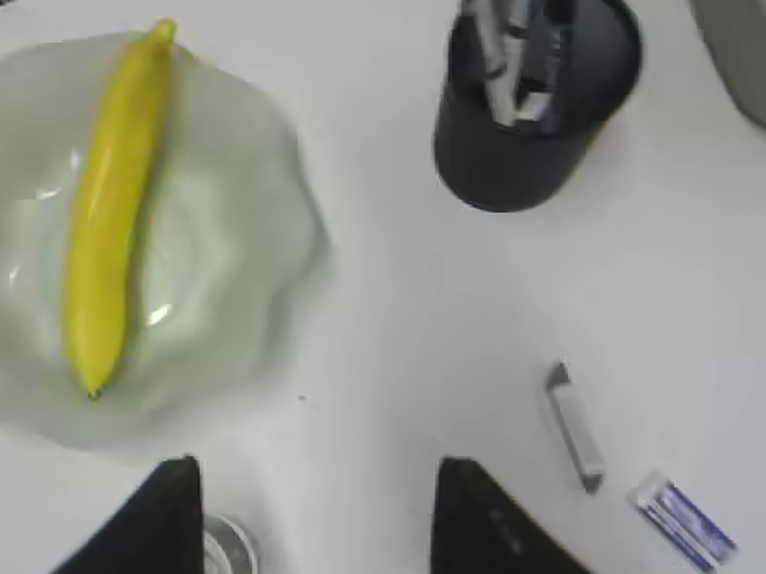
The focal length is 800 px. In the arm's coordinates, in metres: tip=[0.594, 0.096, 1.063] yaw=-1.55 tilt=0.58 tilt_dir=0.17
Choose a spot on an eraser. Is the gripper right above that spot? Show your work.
Eraser: pixel (683, 522)
Going straight down, the gripper lands at: (362, 488)
Error right in the picture ≈ 0.153 m
Error up in the picture ≈ -0.013 m
Picture right, in the arm's axes = (cos(yaw), sin(yaw)) = (cos(-1.55), sin(-1.55)) = (0.021, -1.000)
Picture up, in the arm's axes = (-sin(yaw), cos(yaw)) = (1.000, 0.021)
Move = error right * picture right + error up * picture up = 0.153 * (0.021, -1.000) + (-0.013) * (1.000, 0.021) = (-0.010, -0.153) m
New position = tip + move = (0.594, 0.096) + (-0.010, -0.153) = (0.584, -0.057) m
Distance to move = sqrt((-0.010)^2 + (-0.153)^2) = 0.153 m
Lined up (within 0.02 m)? 0.153 >= 0.02, so no
